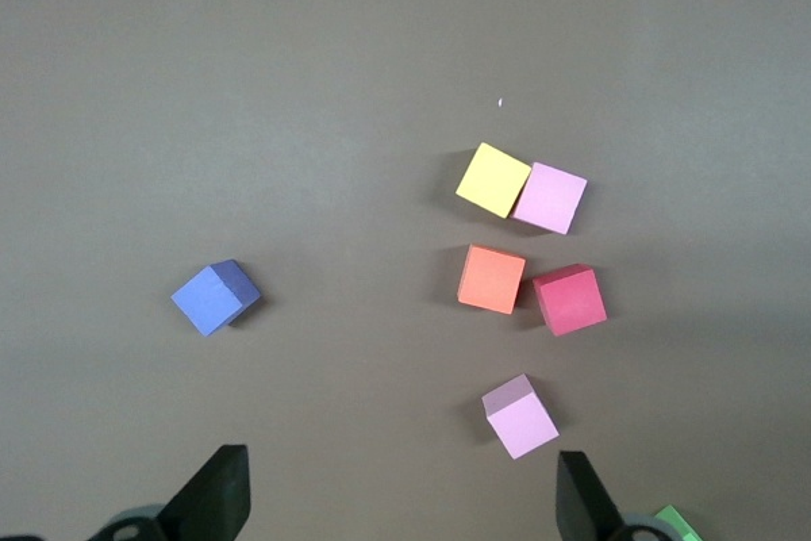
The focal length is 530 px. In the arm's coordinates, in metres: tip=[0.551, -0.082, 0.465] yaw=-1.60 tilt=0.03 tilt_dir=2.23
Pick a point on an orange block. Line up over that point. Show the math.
Orange block: at (494, 272)
Spot straight below the gripper: (437, 288)
Gap right in the picture ≈ 0.062 m
Gap up in the picture ≈ 0.024 m
Picture right, in the arm's axes = (cos(yaw), sin(yaw)) = (cos(-1.60), sin(-1.60)) = (-0.029, -1.000)
Picture up, in the arm's axes = (-sin(yaw), cos(yaw)) = (1.000, -0.029)
Move = gap right × picture right + gap up × picture up = 0.062 × (-0.029, -1.000) + 0.024 × (1.000, -0.029) = (0.022, -0.063) m
New position = tip + move = (0.551, -0.082) + (0.022, -0.063) = (0.573, -0.145) m
Length of the move = √(0.022² + (-0.063)²) = 0.067 m
Already lined up (within 0.02 m)? 0.067 ≥ 0.02, so no
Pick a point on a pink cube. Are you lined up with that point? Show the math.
Pink cube: at (569, 294)
Spot straight below the gripper: (437, 288)
Gap right in the picture ≈ 0.145 m
Gap up in the picture ≈ -0.002 m
Picture right, in the arm's axes = (cos(yaw), sin(yaw)) = (cos(-1.60), sin(-1.60)) = (-0.029, -1.000)
Picture up, in the arm's axes = (-sin(yaw), cos(yaw)) = (1.000, -0.029)
Move = gap right × picture right + gap up × picture up = 0.145 × (-0.029, -1.000) + (-0.002) × (1.000, -0.029) = (-0.006, -0.145) m
New position = tip + move = (0.551, -0.082) + (-0.006, -0.145) = (0.545, -0.227) m
Length of the move = √((-0.006)² + (-0.145)²) = 0.145 m
Lined up (within 0.02 m)? 0.145 ≥ 0.02, so no
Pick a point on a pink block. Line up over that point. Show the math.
Pink block: at (518, 415)
Spot straight below the gripper: (437, 288)
Gap right in the picture ≈ 0.088 m
Gap up in the picture ≈ -0.138 m
Picture right, in the arm's axes = (cos(yaw), sin(yaw)) = (cos(-1.60), sin(-1.60)) = (-0.029, -1.000)
Picture up, in the arm's axes = (-sin(yaw), cos(yaw)) = (1.000, -0.029)
Move = gap right × picture right + gap up × picture up = 0.088 × (-0.029, -1.000) + (-0.138) × (1.000, -0.029) = (-0.141, -0.084) m
New position = tip + move = (0.551, -0.082) + (-0.141, -0.084) = (0.410, -0.166) m
Length of the move = √((-0.141)² + (-0.084)²) = 0.164 m
Already lined up (within 0.02 m)? 0.164 ≥ 0.02, so no
